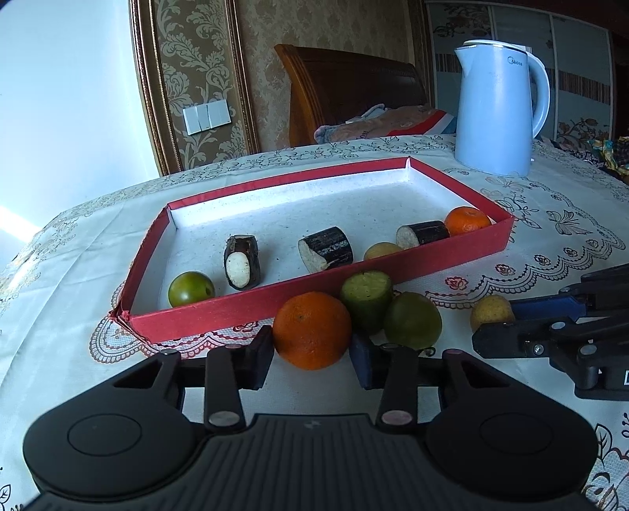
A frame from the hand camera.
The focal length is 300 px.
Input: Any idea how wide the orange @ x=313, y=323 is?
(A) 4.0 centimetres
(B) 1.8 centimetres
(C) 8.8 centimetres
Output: (A)
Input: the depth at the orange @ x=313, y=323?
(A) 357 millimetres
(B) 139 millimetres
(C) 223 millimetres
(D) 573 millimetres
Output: (B)
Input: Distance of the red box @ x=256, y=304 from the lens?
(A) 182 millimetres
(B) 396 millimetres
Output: (A)
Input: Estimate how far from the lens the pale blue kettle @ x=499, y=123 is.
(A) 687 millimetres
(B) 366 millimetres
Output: (B)
